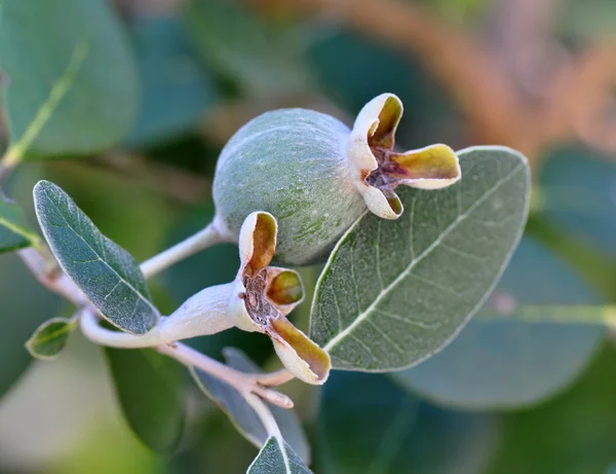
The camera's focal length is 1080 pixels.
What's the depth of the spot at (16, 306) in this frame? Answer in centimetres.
21cm.
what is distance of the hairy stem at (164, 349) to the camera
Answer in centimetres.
16cm.
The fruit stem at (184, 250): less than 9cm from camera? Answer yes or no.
No.
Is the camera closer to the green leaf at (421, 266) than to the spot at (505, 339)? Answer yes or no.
Yes.
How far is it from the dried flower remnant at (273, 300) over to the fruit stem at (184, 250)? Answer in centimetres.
2cm.
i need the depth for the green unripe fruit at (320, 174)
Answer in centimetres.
15cm.
